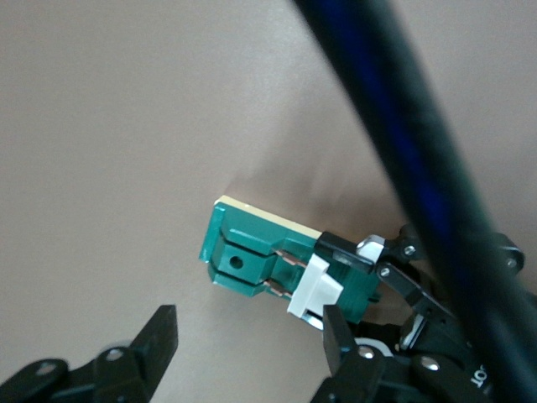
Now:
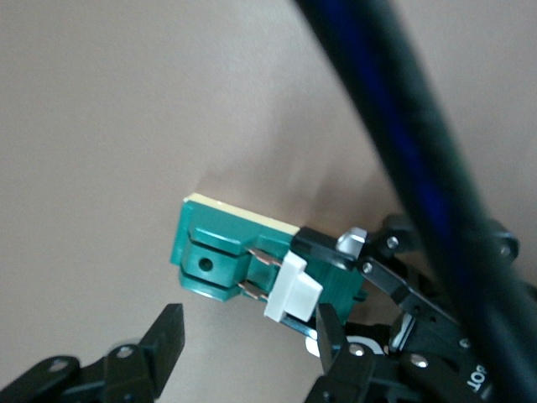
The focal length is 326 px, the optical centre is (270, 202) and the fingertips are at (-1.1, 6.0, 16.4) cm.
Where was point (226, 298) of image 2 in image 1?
[252, 294]
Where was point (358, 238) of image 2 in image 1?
[377, 244]
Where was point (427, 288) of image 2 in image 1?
[438, 292]
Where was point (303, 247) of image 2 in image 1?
[325, 250]
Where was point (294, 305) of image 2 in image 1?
[316, 303]
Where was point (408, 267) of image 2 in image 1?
[421, 273]
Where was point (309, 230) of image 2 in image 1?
[330, 235]
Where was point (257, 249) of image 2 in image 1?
[283, 251]
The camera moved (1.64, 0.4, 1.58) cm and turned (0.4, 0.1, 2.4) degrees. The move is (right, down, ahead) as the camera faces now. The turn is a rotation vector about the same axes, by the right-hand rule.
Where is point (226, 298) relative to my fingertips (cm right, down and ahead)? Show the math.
In image 1: (252, 294)
Lens distortion: small
Corrected for the turn = (252, 294) rotated by (-0.4, -0.1, -2.4) degrees = (255, 297)
Shift in x = 255 - 226 = 29 px
Pixels from centre = 255 - 270 = -15 px
Depth = (focal length * move right - pixels from centre * move ahead) / shift = (326 * 1.64 - (-15) * 1.58) / 29 = (534.64 - (-23.7)) / 29 = 558.34 / 29 = 19.3 cm
Right of the camera = (x - centre x) * depth / focal length = (226 - 270) * 19.3 / 326 = -2.6 cm
Down from the camera = (y - centre y) * depth / focal length = (298 - 202) * 19.3 / 326 = 5.7 cm
From the fingertips = (right, down, depth) - fingertips = (-2.6, 5.7, 19.3) - (-1.1, 6.0, 16.4) = (-1.5, -0.3, 2.9) cm
Would closing now pinch that exact spot? no
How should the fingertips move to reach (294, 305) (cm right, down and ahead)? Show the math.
In image 1: (316, 303)
Lens distortion: small
Corrected for the turn = (316, 303) rotated by (-0.4, -0.1, -2.4) degrees = (320, 303)
Shift in x = 320 - 294 = 26 px
Pixels from centre = 320 - 270 = 50 px
Depth = (focal length * move right - pixels from centre * move ahead) / shift = (326 * 1.64 - 50 * 1.58) / 26 = (534.64 - 79) / 26 = 455.64 / 26 = 17.5 cm
Right of the camera = (x - centre x) * depth / focal length = (294 - 270) * 17.5 / 326 = 1.3 cm
Down from the camera = (y - centre y) * depth / focal length = (305 - 202) * 17.5 / 326 = 5.5 cm
From the fingertips = (right, down, depth) - fingertips = (1.3, 5.5, 17.5) - (-1.1, 6.0, 16.4) = (2.4, -0.5, 1.1) cm
Would closing now pinch that exact spot? maybe
